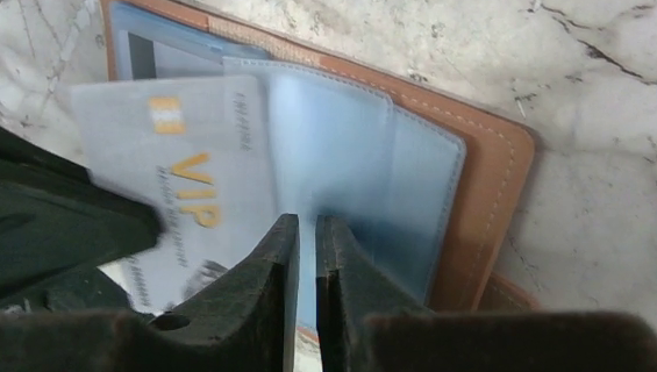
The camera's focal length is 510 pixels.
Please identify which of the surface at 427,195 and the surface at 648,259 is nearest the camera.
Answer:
surface at 648,259
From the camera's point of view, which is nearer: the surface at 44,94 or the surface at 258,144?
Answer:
surface at 258,144
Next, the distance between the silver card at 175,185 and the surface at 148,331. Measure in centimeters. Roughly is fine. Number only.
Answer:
12
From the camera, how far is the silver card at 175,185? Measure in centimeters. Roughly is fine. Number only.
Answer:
16
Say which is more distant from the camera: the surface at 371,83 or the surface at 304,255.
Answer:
surface at 304,255
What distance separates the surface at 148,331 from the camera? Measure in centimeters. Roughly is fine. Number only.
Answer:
4
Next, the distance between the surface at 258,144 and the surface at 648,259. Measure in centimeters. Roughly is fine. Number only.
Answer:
10
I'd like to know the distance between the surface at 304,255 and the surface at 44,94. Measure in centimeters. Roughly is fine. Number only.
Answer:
18
